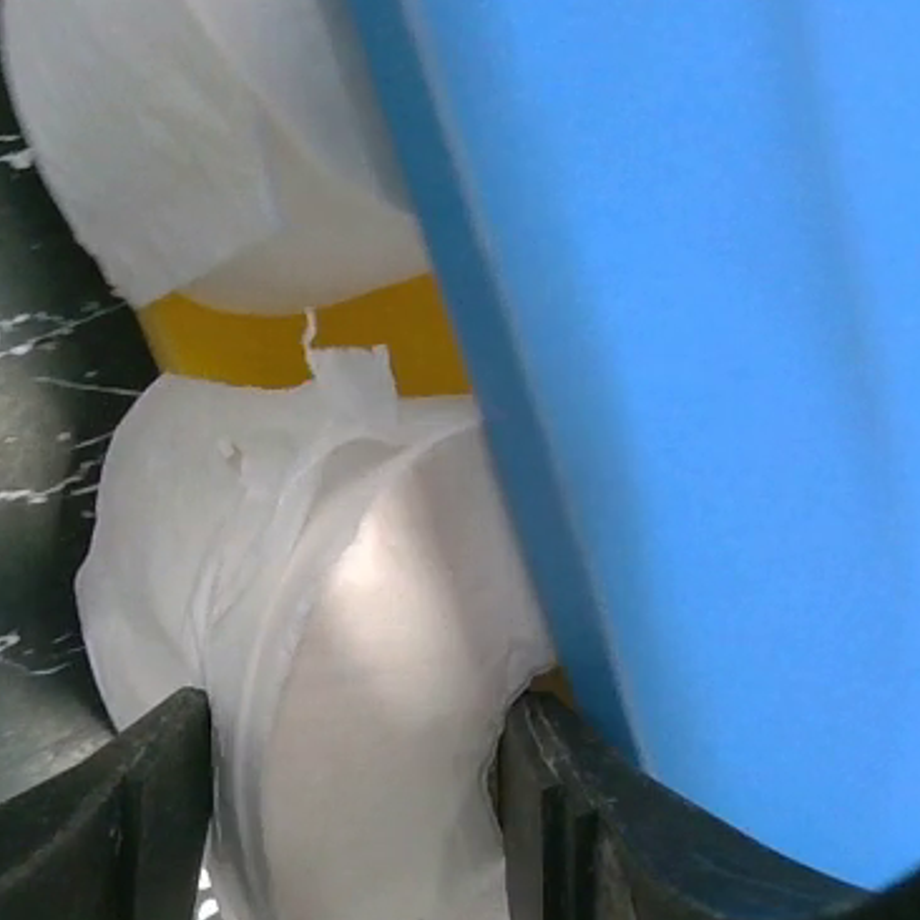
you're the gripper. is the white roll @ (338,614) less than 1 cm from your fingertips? no
